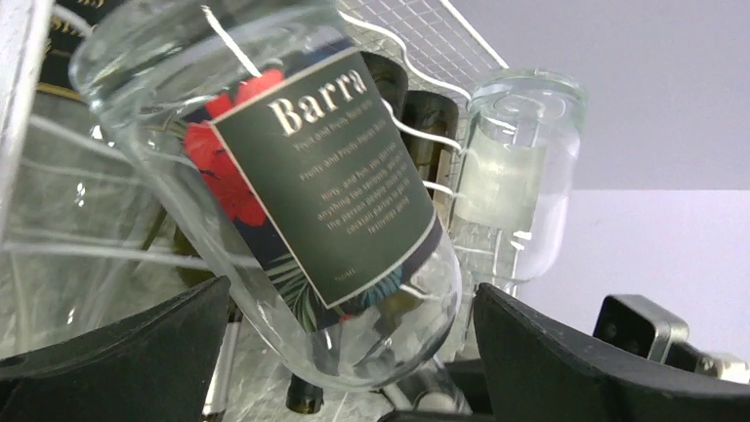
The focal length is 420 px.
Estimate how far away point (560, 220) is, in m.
0.344
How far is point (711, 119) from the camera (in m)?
0.475
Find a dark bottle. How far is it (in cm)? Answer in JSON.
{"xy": [303, 400], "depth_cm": 33.9}
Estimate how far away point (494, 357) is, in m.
0.124
